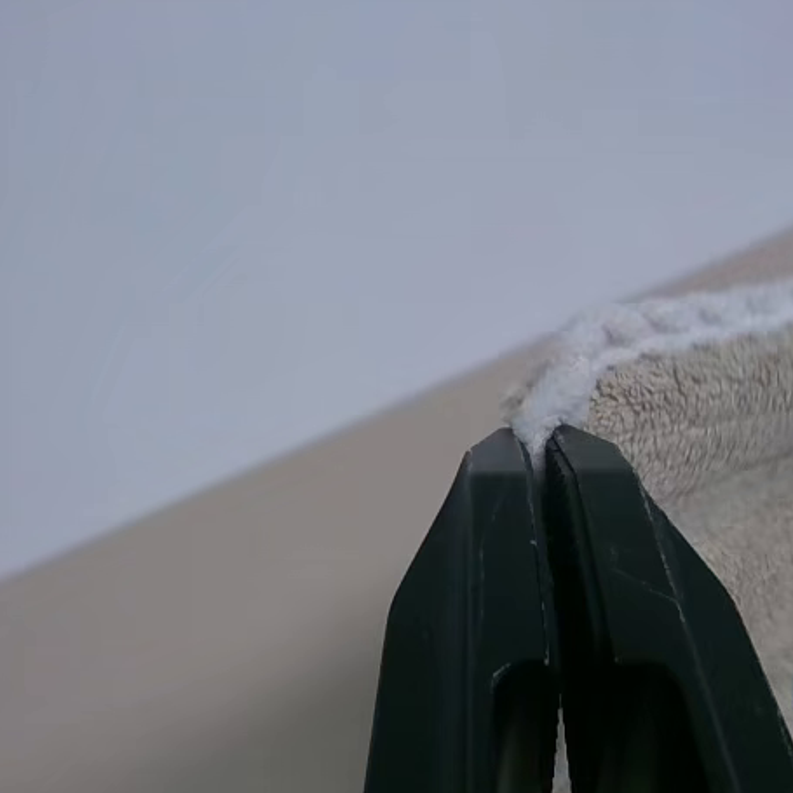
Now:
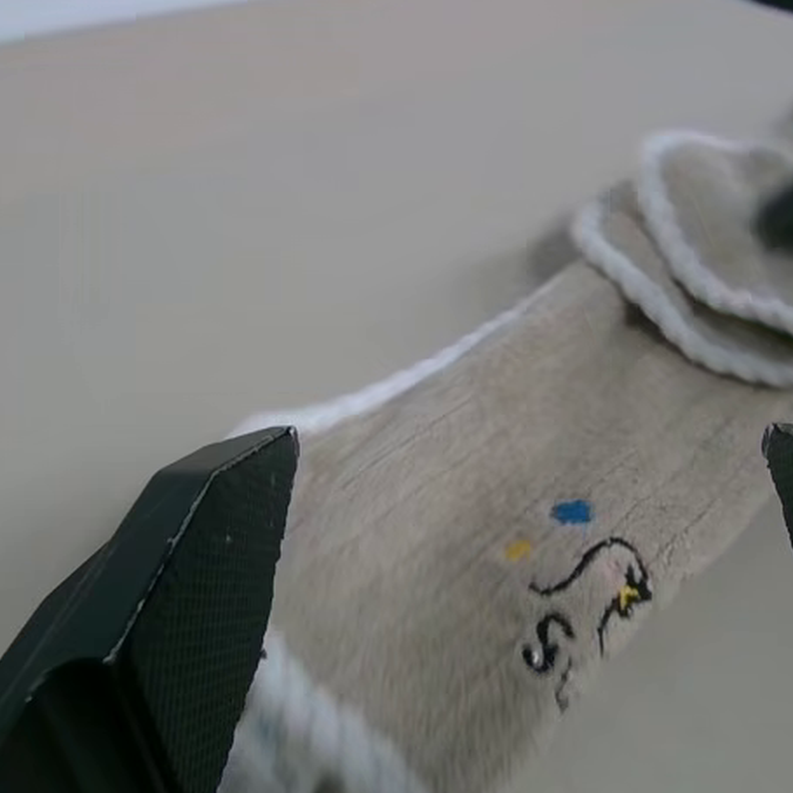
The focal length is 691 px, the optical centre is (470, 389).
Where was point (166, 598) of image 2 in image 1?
on the gripper
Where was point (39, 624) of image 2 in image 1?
on the gripper
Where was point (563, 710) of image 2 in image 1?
out of view
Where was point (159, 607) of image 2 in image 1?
on the gripper
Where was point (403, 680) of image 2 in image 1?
out of view
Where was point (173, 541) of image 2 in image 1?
on the gripper
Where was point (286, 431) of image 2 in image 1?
on the gripper
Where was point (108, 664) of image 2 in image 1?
on the gripper
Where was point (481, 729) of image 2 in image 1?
out of view
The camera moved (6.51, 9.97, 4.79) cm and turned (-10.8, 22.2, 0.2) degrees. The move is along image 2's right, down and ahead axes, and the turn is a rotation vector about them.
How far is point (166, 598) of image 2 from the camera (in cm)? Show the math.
Same point in image 1: it moves with the camera, so can't triangulate
Depth: about 6.3 cm
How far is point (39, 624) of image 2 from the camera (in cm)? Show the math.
Same point in image 1: it moves with the camera, so can't triangulate
Depth: about 5.9 cm
